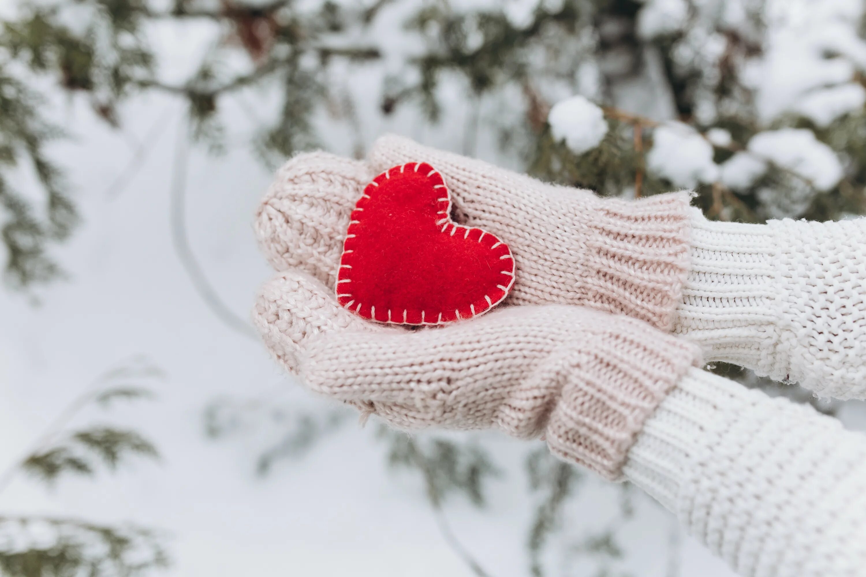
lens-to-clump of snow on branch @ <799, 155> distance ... 0.548 m
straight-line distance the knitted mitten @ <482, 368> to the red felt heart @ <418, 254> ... 0.080 m
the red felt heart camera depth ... 0.407 m
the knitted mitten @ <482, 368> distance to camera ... 0.368 m
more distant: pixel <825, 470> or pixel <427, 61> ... pixel <427, 61>
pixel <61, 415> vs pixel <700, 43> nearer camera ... pixel <700, 43>
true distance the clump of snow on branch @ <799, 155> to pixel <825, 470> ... 0.321 m
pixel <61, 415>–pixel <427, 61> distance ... 0.569 m
